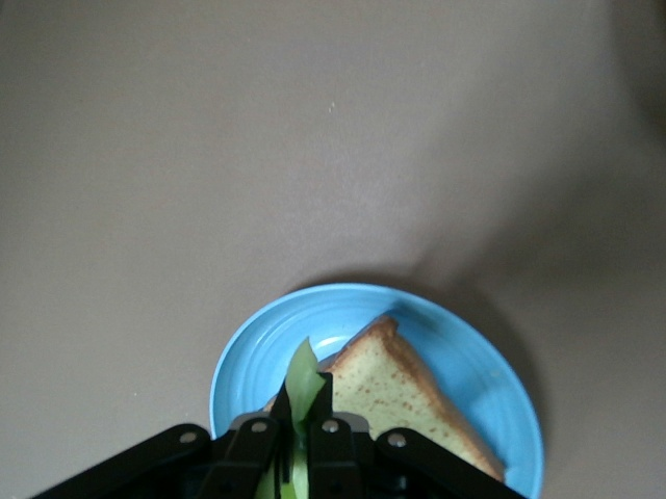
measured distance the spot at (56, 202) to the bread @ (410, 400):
28.8 cm
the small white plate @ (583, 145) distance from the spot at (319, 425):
Small white plate not found
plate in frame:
1
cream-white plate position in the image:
Not visible
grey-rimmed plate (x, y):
Not in view
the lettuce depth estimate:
14.1 cm
